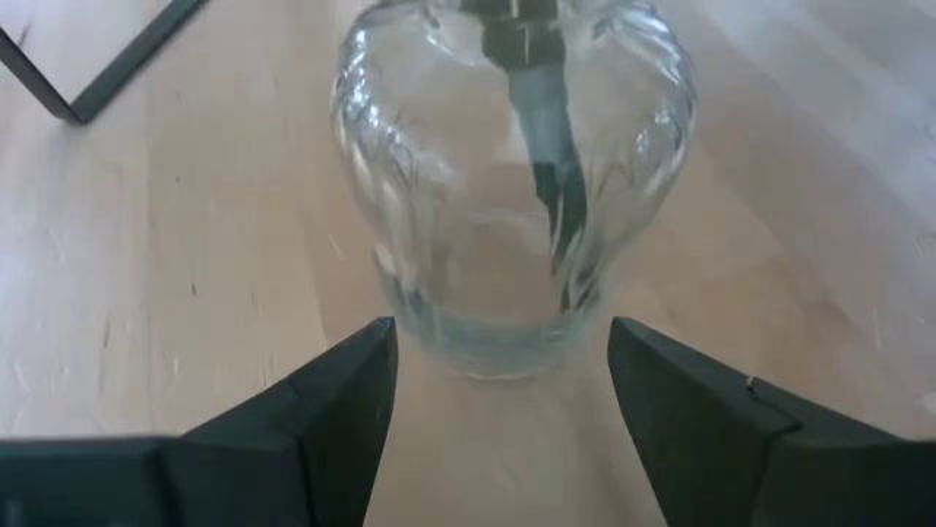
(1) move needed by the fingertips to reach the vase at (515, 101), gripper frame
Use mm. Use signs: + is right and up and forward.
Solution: 6, 50, 71
